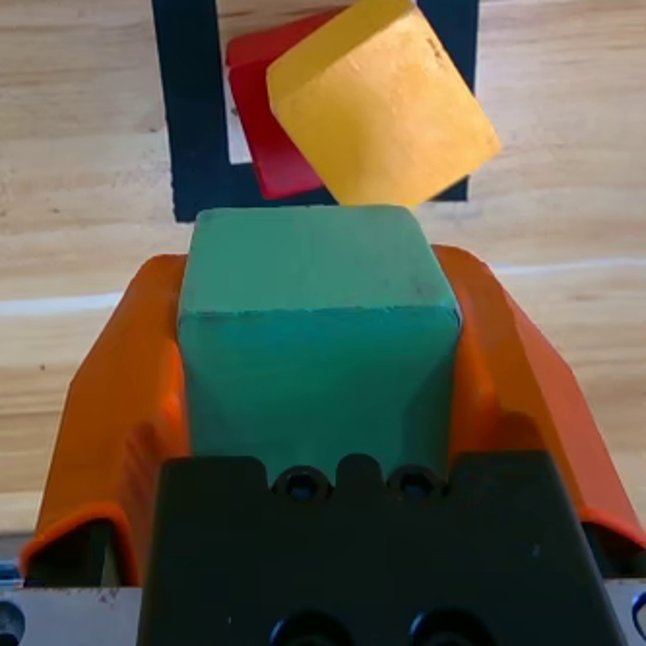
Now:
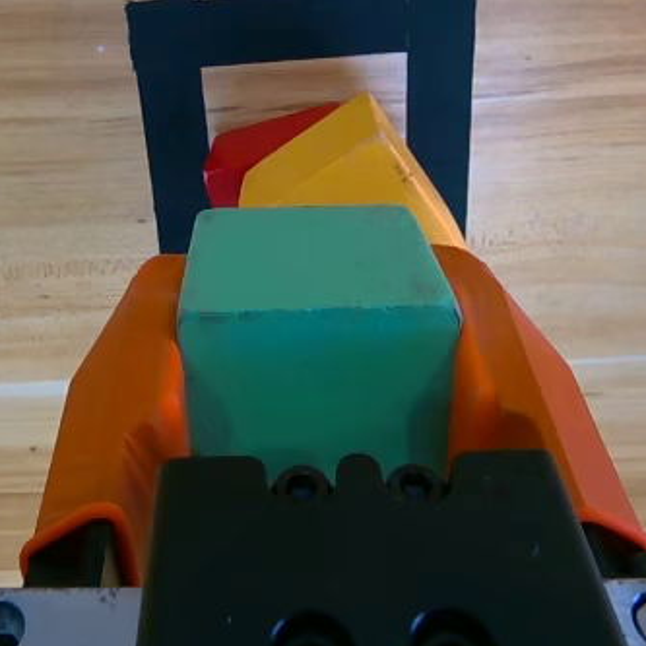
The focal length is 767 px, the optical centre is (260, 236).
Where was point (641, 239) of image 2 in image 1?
[637, 142]
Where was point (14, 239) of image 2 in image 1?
[24, 152]
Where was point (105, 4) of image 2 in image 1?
out of view
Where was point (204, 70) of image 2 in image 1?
out of view
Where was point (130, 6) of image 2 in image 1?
out of view
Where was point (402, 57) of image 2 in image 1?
out of view
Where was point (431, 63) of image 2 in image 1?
out of view
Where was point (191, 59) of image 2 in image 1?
out of view
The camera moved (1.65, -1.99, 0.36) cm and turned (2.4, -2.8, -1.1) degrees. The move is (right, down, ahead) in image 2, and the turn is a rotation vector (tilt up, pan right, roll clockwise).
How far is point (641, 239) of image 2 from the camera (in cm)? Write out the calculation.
Match in image 1: (637, 142)
Lens distortion: small
Corrected for the turn = (637, 142) rotated by (-2.4, 2.8, 1.1) degrees = (685, 180)
Shift in y = 180 - 239 = -59 px
Pixels from centre = 180 - 236 = -56 px
Depth = (focal length × move down - pixels from centre × move ahead) / shift = (767 × (-1.99) - (-56) × 0.36) / (-59) = (-1526.33 - (-20.16)) / (-59) = -1506.17 / (-59) = 25.5 cm
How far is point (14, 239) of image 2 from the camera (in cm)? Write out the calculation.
Match in image 1: (24, 152)
Lens distortion: small
Corrected for the turn = (24, 152) rotated by (-2.4, 2.8, 1.1) degrees = (67, 181)
Shift in y = 181 - 239 = -58 px
Pixels from centre = 181 - 236 = -55 px
Depth = (focal length × move down - pixels from centre × move ahead) / shift = (767 × (-1.99) - (-55) × 0.36) / (-58) = (-1526.33 - (-19.8)) / (-58) = -1506.53 / (-58) = 26.0 cm
